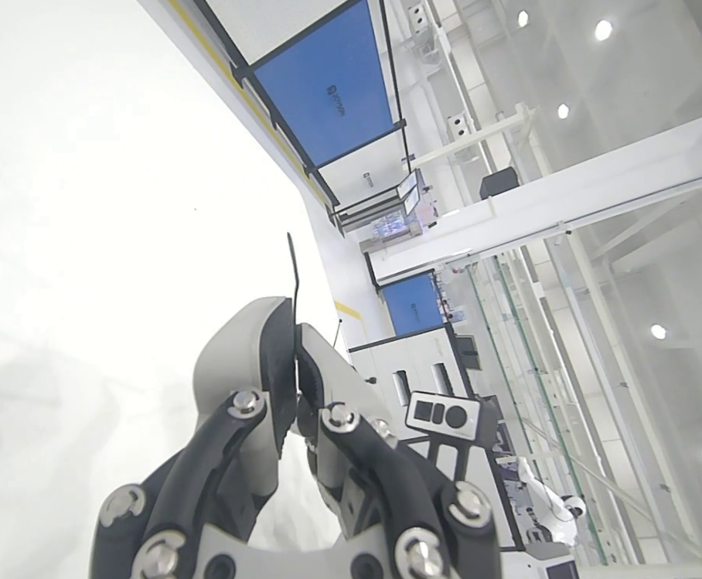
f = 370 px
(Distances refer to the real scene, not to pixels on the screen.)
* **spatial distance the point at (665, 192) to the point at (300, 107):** 2338 mm
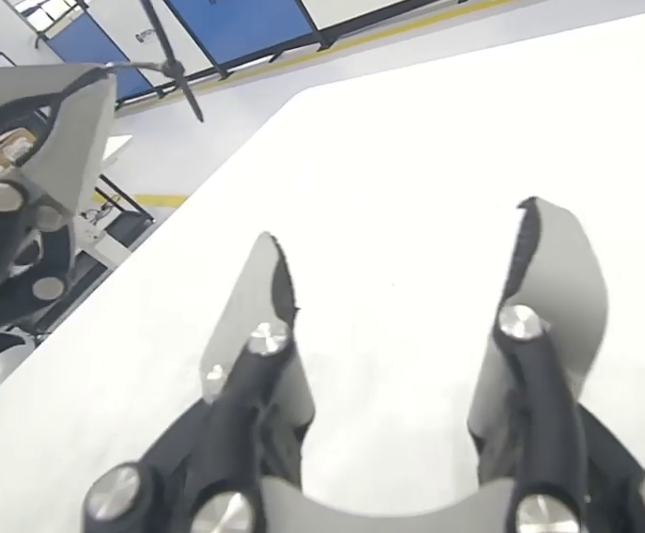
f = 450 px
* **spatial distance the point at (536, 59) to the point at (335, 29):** 2816 mm
